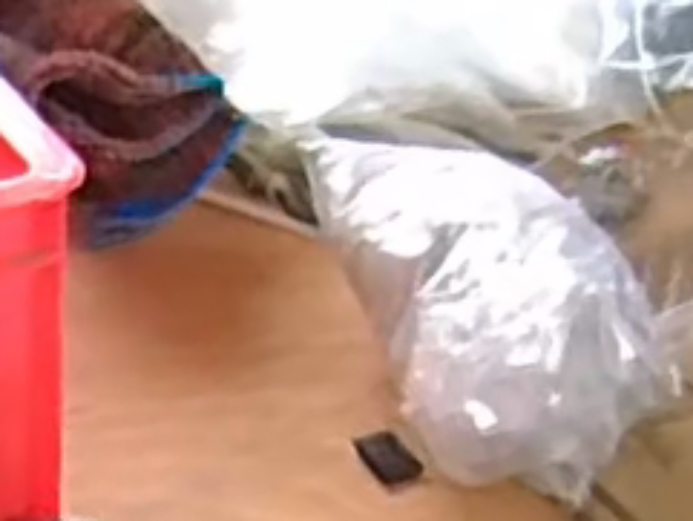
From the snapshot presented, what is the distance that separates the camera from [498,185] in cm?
63.6

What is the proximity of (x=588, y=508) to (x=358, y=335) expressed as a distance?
0.122m

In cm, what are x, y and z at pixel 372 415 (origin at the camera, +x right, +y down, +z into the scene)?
(1.0, 5.8, 63.3)

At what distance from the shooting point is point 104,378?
641 millimetres

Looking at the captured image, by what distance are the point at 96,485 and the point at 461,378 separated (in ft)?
0.438

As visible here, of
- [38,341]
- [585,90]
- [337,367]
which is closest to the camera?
[38,341]

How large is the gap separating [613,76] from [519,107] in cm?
5.8

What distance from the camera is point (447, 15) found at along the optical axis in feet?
3.022

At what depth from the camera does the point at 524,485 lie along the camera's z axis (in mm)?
603

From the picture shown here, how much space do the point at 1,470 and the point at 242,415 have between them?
0.119 m

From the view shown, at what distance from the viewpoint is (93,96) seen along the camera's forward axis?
722 mm

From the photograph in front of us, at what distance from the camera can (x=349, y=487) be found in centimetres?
60.5

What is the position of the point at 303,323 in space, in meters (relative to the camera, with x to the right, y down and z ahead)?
(-0.017, 0.025, 0.681)

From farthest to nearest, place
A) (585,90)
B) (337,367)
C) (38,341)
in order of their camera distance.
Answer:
(585,90) → (337,367) → (38,341)

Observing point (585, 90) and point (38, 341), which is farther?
point (585, 90)

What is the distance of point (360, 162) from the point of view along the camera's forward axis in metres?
0.667

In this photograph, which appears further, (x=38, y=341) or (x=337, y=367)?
(x=337, y=367)

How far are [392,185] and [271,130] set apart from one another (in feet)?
0.525

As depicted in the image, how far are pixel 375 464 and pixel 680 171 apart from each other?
0.302m

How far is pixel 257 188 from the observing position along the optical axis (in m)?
0.775

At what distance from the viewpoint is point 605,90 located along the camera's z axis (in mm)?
880

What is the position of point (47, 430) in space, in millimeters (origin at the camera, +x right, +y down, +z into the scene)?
(-94, 53, 536)
